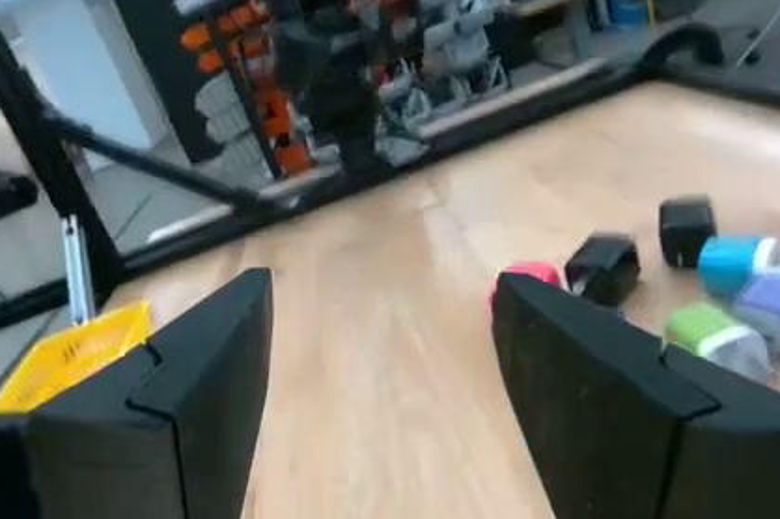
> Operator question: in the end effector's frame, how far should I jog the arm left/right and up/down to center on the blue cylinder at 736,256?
Right 21.8 centimeters and down 9.7 centimeters.
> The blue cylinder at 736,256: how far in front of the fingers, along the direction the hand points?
20.6 centimeters.
